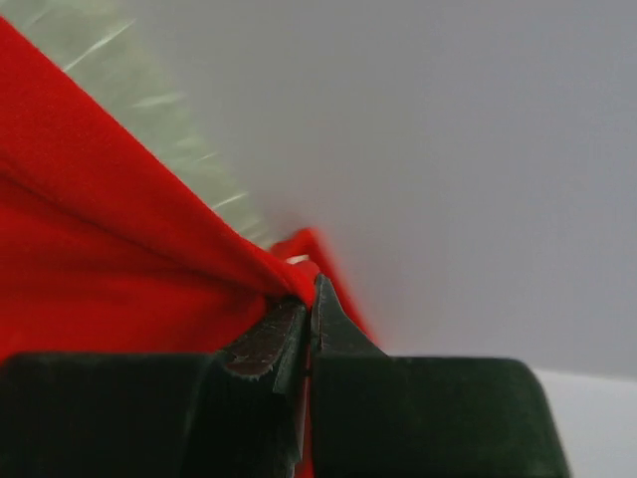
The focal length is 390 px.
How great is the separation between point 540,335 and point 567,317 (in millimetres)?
46

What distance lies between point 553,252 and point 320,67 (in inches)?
11.94

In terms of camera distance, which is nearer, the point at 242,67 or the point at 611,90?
the point at 611,90

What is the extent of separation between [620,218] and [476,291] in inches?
6.92

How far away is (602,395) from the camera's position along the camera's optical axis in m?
0.461

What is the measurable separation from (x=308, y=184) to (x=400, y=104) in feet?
0.544

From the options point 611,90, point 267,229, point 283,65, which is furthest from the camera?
point 267,229

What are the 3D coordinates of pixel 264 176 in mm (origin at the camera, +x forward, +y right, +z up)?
(521, -83, 80)

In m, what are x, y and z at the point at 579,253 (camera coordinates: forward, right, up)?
(0.390, 0.255, -0.016)

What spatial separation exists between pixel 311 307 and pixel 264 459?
0.175ft

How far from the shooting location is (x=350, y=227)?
0.511 m

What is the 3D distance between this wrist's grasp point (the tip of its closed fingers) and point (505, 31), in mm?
275

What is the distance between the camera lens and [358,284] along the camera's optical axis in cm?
57.8

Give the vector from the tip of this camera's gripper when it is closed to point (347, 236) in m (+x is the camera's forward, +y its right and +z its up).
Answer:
(0.375, 0.034, 0.019)

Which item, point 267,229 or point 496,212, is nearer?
point 496,212

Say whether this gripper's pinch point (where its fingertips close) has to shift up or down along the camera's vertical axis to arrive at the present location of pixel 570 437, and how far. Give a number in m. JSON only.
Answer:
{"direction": "down", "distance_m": 0.213}

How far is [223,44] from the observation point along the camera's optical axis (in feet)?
1.358

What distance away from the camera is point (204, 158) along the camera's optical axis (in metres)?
0.535

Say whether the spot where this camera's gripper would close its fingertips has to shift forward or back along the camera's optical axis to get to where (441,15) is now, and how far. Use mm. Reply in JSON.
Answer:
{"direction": "forward", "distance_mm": 163}

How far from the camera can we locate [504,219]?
404mm

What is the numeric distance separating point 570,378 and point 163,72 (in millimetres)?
637

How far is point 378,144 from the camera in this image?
1.355 ft

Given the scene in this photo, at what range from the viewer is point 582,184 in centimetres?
34.8

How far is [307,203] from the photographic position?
519mm

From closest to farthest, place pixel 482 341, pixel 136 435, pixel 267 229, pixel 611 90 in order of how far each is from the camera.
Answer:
pixel 136 435 < pixel 611 90 < pixel 482 341 < pixel 267 229

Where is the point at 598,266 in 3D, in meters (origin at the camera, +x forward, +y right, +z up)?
(0.390, 0.274, -0.029)
